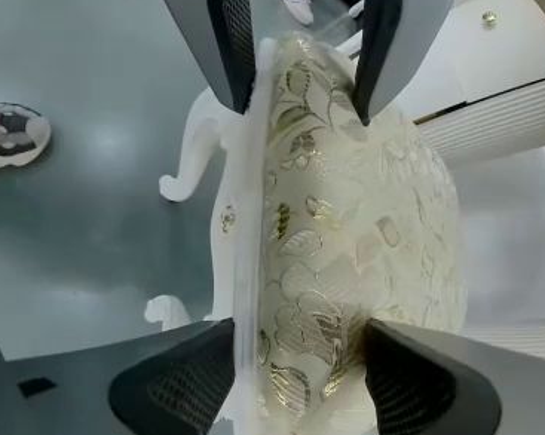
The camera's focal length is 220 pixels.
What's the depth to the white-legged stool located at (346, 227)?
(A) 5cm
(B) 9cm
B
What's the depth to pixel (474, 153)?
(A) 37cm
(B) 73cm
A
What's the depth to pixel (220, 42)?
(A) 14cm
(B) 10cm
B
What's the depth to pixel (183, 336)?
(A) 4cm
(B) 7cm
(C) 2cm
B
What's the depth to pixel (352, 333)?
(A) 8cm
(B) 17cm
A
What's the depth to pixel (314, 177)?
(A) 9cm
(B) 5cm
A
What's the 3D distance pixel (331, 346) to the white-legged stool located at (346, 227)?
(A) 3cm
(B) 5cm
B
